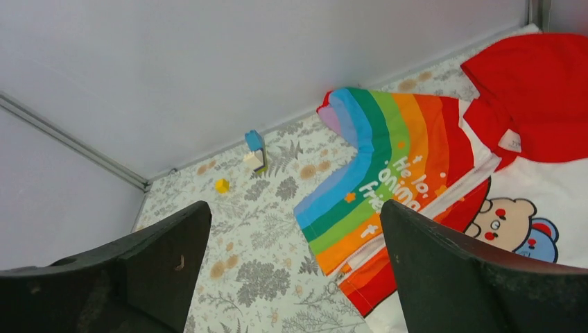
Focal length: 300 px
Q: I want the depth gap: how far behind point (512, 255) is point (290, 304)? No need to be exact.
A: 17 inches
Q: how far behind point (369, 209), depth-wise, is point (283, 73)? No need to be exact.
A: 7 inches
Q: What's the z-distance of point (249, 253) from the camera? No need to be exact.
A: 24 inches
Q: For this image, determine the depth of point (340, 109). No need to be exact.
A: 28 inches
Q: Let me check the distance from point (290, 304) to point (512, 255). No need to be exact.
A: 19 inches
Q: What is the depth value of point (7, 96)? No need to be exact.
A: 31 inches
